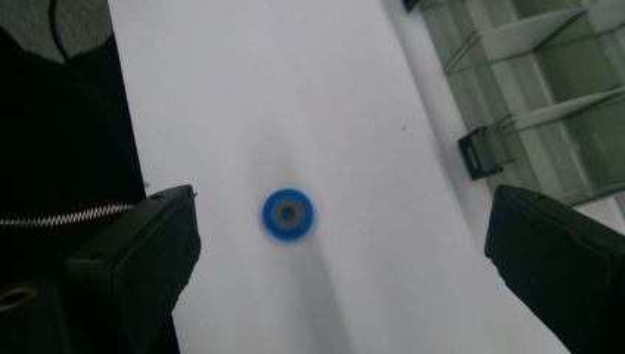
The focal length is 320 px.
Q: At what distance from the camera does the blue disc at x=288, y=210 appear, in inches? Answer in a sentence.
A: Measured from the camera, the blue disc at x=288, y=210 is 7.3 in away.
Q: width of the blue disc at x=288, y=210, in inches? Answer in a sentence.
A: The blue disc at x=288, y=210 has a width of 1.1 in.
